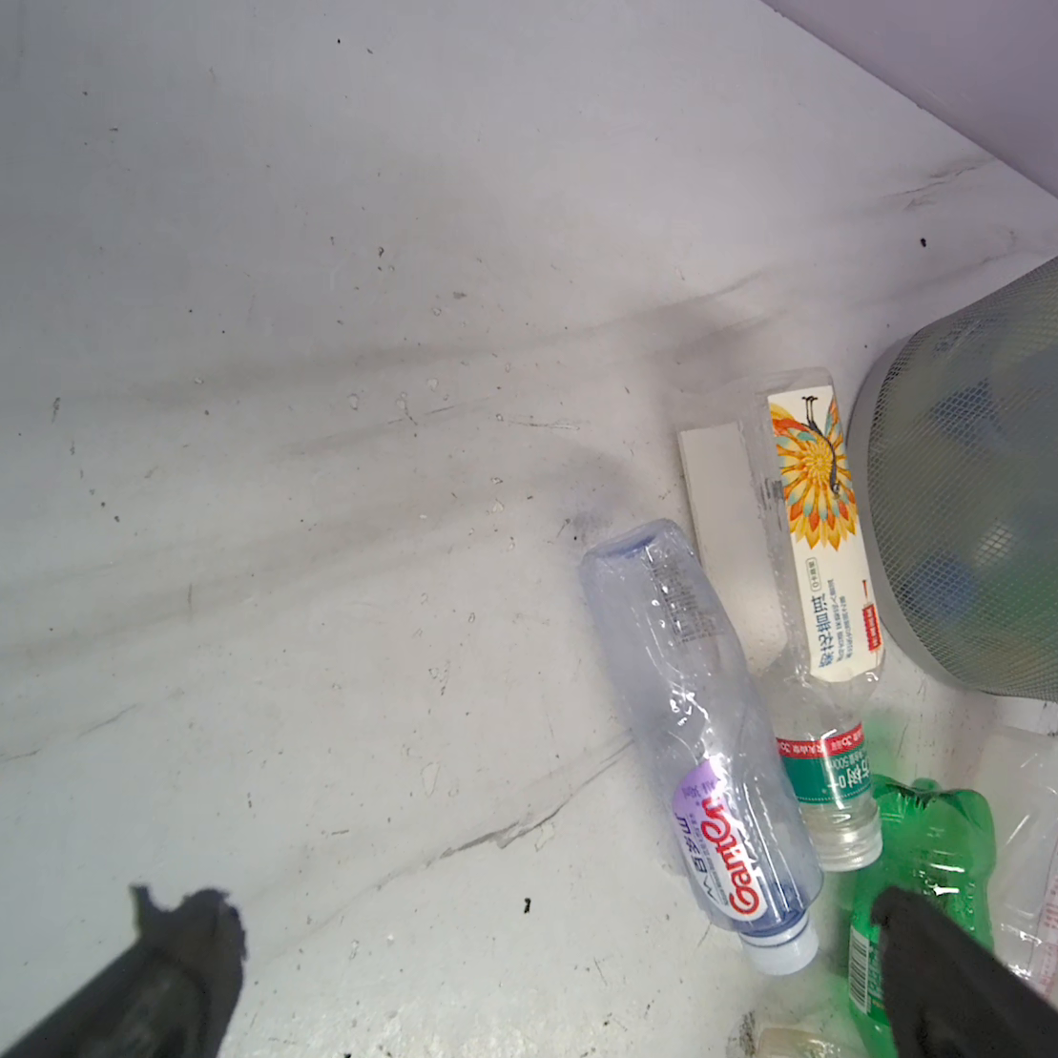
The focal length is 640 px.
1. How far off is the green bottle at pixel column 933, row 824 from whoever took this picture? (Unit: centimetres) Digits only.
30.1
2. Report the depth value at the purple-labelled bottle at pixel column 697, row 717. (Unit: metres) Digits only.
0.253
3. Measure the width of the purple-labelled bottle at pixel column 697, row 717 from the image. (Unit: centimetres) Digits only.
5.0
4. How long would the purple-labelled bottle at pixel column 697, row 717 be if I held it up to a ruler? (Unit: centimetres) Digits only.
18.3
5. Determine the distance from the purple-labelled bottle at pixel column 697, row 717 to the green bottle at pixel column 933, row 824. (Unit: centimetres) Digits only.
14.3
